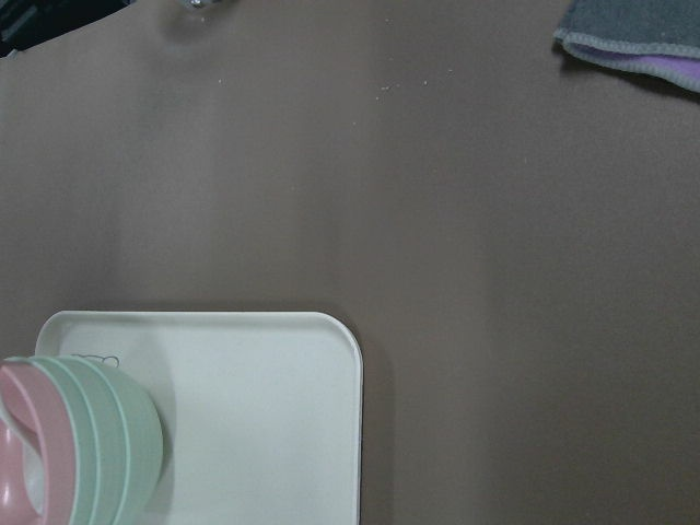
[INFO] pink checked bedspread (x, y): No pink checked bedspread in view.
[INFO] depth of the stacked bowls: 29.6 cm.
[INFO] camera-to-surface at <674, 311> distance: 24.9 cm.
